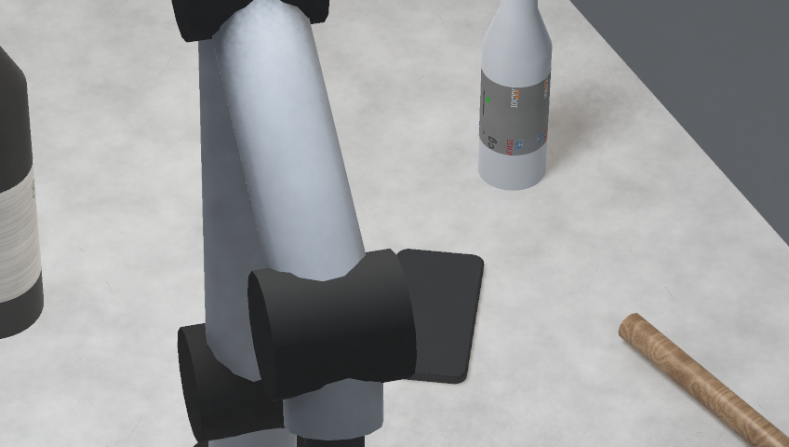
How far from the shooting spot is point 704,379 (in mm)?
2653

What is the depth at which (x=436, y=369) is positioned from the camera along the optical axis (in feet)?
8.80

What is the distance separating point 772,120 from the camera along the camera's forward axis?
426.7cm

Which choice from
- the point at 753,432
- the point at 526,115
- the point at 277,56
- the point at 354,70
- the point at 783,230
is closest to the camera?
the point at 277,56

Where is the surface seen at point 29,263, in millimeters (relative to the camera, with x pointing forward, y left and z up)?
(2689, 300, -32)

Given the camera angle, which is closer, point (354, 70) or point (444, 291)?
point (444, 291)

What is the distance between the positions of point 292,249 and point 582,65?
34.73 inches

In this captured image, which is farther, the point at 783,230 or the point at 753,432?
the point at 783,230

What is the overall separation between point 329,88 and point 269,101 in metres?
0.80

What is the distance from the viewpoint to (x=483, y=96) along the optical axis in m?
2.82

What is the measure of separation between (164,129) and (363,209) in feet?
0.69

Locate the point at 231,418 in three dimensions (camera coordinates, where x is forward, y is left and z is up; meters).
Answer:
(2.447, 0.122, -0.146)

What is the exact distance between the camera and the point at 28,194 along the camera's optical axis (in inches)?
104.27

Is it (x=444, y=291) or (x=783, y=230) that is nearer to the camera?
(x=444, y=291)

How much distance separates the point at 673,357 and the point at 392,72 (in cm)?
46.6

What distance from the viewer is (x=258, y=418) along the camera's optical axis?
245.6 centimetres

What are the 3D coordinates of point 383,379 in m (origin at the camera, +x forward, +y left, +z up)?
(2.192, 0.007, -0.104)

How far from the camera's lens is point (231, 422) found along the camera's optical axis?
245.1cm

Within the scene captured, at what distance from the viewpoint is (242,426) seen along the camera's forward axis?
2.46 meters

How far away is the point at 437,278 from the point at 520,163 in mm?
148

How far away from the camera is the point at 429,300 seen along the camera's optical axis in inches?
108.16

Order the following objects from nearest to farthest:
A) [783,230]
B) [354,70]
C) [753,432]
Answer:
[753,432] → [354,70] → [783,230]

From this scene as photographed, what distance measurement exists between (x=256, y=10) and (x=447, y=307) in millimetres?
614
